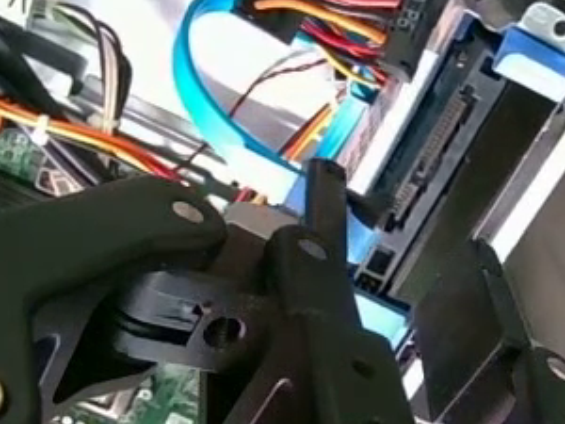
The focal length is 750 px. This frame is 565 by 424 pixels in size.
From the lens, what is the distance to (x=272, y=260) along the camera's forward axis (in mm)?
113

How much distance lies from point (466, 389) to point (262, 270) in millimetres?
42

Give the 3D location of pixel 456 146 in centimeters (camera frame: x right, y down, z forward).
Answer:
(4.1, -1.5, 17.7)

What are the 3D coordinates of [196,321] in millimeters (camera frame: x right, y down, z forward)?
(-13, 16, 110)

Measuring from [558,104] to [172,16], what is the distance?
19.7 cm

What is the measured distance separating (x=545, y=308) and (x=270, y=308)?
0.199 m

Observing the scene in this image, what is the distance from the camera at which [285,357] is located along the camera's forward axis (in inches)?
3.76

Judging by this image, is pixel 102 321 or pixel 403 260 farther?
pixel 403 260

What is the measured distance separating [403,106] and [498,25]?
30mm

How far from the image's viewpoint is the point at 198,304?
109 millimetres

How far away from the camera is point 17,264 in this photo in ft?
0.285

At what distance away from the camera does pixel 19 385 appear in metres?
0.071

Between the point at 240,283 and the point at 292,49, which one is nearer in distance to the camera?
the point at 240,283

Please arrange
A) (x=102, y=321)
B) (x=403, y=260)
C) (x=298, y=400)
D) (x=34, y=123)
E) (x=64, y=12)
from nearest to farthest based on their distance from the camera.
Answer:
1. (x=298, y=400)
2. (x=102, y=321)
3. (x=403, y=260)
4. (x=34, y=123)
5. (x=64, y=12)

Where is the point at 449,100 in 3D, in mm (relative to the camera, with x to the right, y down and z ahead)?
(39, -26, 175)

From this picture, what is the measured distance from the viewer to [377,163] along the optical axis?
0.611 ft

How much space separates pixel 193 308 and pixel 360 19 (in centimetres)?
6.9

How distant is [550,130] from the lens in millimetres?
173

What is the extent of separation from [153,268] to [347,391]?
35mm

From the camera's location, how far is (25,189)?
0.341 m

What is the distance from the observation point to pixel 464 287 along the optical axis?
146 millimetres

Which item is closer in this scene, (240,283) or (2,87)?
(240,283)

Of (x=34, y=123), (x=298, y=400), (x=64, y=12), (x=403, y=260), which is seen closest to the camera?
(x=298, y=400)
